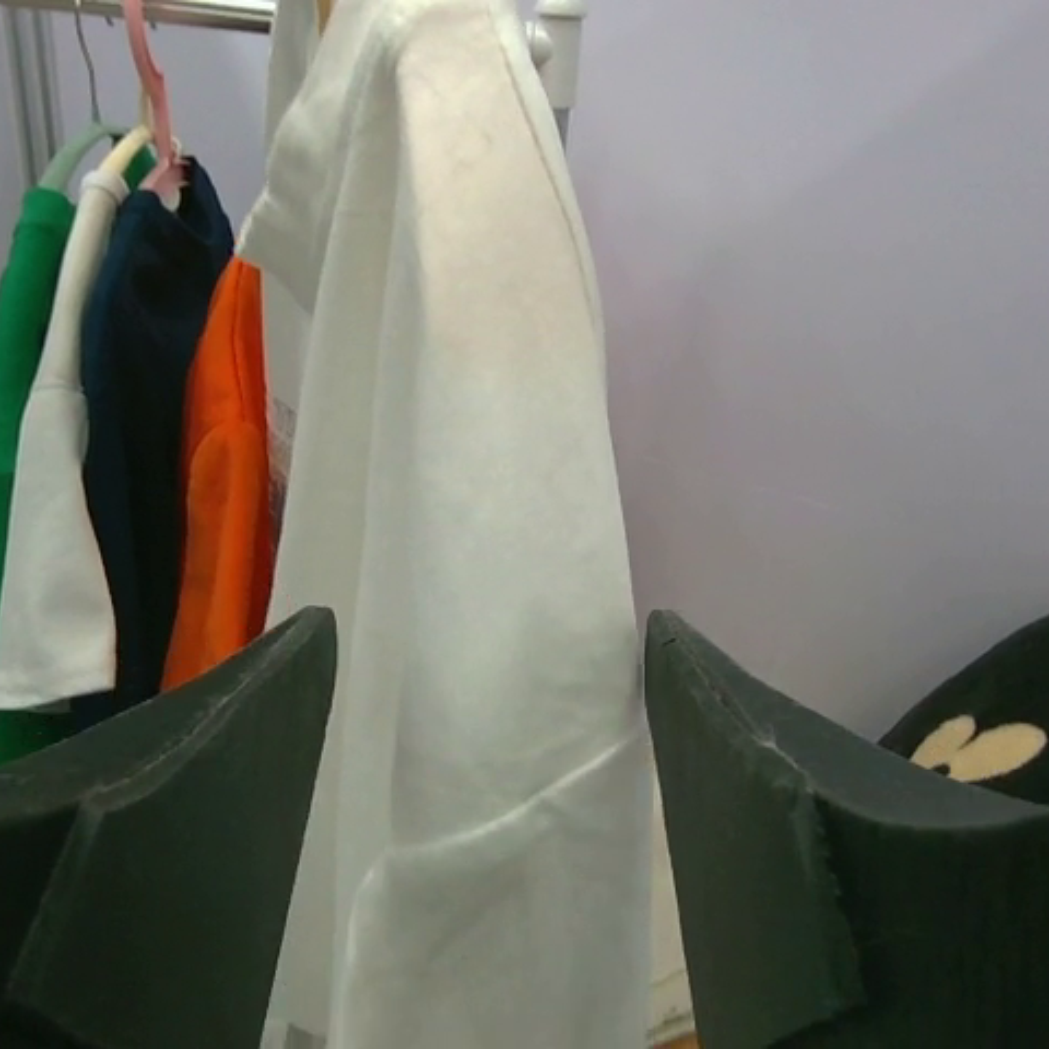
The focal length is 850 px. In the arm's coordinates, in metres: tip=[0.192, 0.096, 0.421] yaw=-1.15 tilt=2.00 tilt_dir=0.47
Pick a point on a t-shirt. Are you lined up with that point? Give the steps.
T-shirt: pixel (466, 503)
Spot straight below the gripper: (487, 631)
Error right in the picture ≈ -0.006 m
Error up in the picture ≈ -0.001 m
Picture right, in the arm's axes = (cos(yaw), sin(yaw)) = (cos(-1.15), sin(-1.15)) = (0.408, -0.913)
Picture up, in the arm's axes = (-sin(yaw), cos(yaw)) = (0.913, 0.408)
Move = error right × picture right + error up × picture up = -0.006 × (0.408, -0.913) + (-0.001) × (0.913, 0.408) = (-0.003, 0.005) m
New position = tip + move = (0.192, 0.096) + (-0.003, 0.005) = (0.189, 0.101) m
Length of the move = √((-0.003)² + 0.005²) = 0.006 m
Lined up (within 0.02 m)? 0.006 < 0.02, so yes
